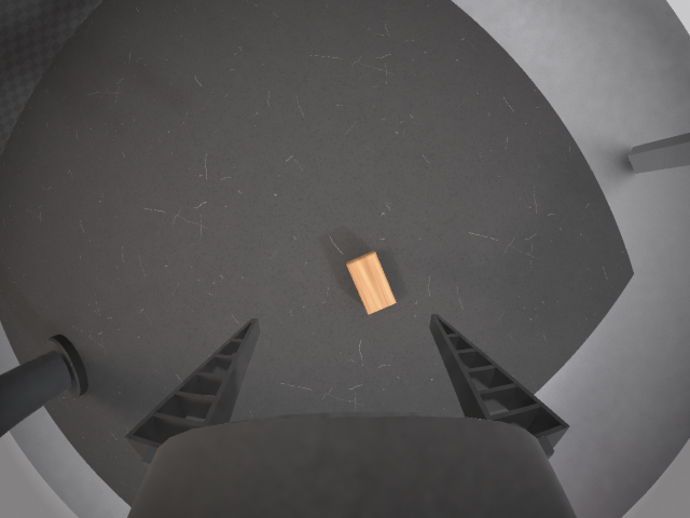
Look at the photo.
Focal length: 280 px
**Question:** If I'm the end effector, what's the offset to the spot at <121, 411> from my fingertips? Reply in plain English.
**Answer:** That's 281 mm left, 204 mm down and 67 mm forward.

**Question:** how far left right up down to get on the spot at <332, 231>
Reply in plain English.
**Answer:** Jog 8 mm left and 4 mm up.

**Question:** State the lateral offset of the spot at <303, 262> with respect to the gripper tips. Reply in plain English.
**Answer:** 31 mm left or so.

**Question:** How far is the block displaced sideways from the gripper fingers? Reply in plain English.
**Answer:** That's 20 mm right.

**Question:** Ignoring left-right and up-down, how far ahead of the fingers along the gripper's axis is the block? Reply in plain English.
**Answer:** 91 mm in the pointing direction.

